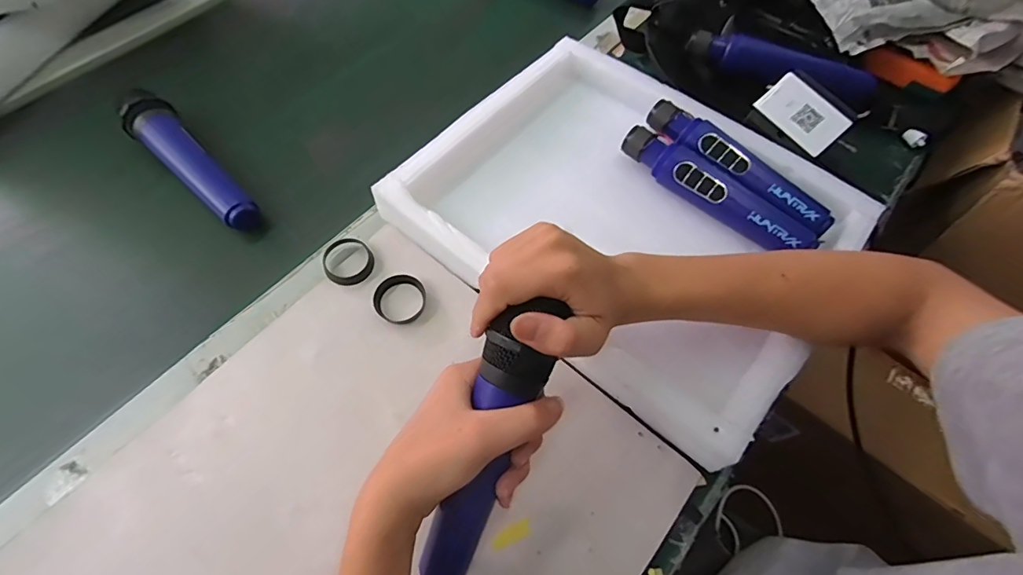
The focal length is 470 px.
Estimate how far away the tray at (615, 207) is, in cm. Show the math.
Edges: (469, 110), (803, 366)
Actual size ~ 38.4 cm
Size in pixels = sqrt((803 - 469)**2 + (366 - 110)**2) = 421 px
Distance = focal length * actual size / size in pixels = 470 * 38.4 / 421 = 42.9 cm
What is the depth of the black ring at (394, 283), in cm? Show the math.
Edges: (372, 299), (426, 299)
Actual size ~ 4.6 cm
Size in pixels = 426 - 372 = 54 px
Distance = focal length * actual size / size in pixels = 470 * 4.6 / 54 = 40.0 cm
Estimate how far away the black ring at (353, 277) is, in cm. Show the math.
Edges: (322, 261), (374, 261)
Actual size ~ 4.7 cm
Size in pixels = 374 - 322 = 52 px
Distance = focal length * actual size / size in pixels = 470 * 4.7 / 52 = 42.5 cm
